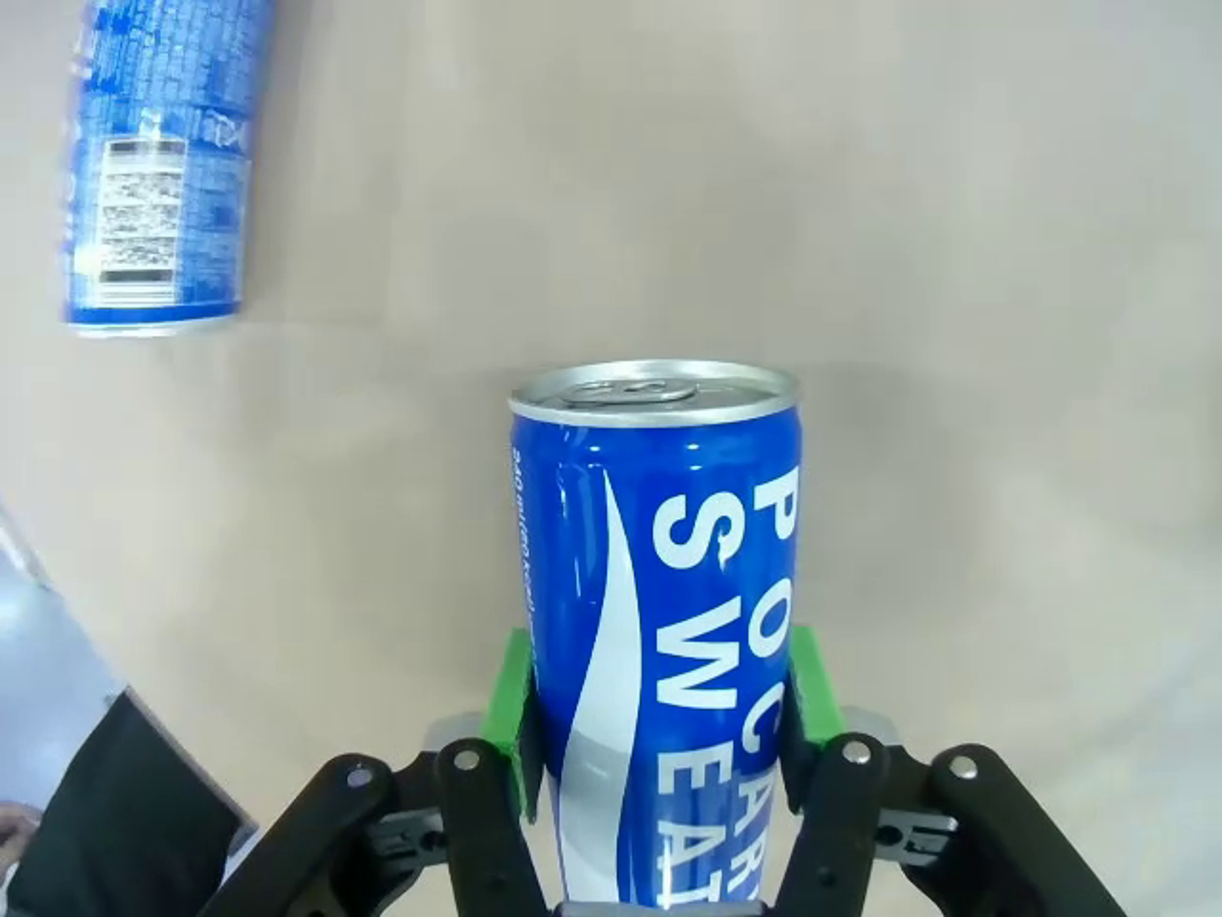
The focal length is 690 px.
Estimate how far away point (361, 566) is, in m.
0.201
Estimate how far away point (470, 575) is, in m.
0.200
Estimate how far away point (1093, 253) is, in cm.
16.0
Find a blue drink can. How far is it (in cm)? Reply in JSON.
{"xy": [655, 467], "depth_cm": 10.0}
